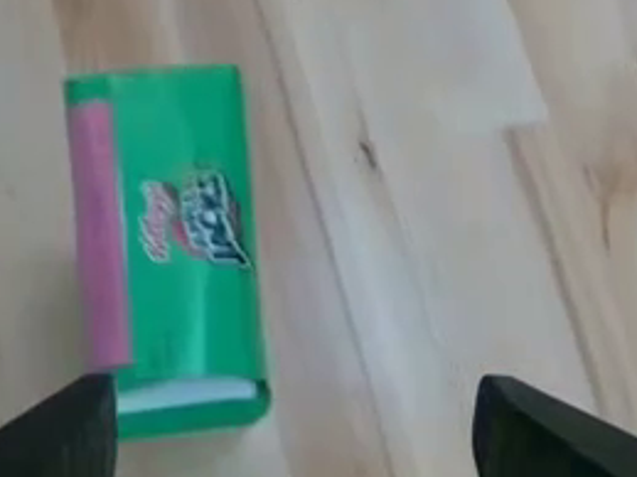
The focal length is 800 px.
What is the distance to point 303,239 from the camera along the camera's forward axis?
0.956 feet

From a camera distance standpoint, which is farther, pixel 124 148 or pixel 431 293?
pixel 431 293

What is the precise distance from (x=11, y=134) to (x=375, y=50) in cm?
14.3

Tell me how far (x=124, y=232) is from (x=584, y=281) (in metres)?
0.203

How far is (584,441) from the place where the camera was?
8.6cm

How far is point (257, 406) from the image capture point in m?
0.150

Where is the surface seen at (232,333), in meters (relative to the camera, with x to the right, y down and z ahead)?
(-0.016, 0.018, 0.147)

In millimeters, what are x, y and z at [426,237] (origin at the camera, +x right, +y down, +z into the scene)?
(38, 0, 299)

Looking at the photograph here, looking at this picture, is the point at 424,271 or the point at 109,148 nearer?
the point at 109,148

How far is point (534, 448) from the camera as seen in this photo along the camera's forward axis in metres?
0.090

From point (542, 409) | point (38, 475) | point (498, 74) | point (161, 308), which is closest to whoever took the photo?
point (38, 475)

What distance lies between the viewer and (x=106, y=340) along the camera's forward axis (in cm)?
14.4

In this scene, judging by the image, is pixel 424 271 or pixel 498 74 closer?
pixel 424 271

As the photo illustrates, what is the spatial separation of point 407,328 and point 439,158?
0.067 m

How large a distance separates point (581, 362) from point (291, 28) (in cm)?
16.5

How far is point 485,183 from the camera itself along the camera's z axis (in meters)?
0.308

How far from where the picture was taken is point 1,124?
287mm

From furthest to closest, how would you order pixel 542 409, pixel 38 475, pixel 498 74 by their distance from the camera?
pixel 498 74 → pixel 542 409 → pixel 38 475

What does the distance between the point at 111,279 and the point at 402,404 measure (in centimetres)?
15.6

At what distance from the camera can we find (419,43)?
32.3 centimetres

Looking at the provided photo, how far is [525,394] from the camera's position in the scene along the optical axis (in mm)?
101

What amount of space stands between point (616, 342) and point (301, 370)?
0.114m

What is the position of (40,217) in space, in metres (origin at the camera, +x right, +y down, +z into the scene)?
(-0.100, -0.008, 0.279)
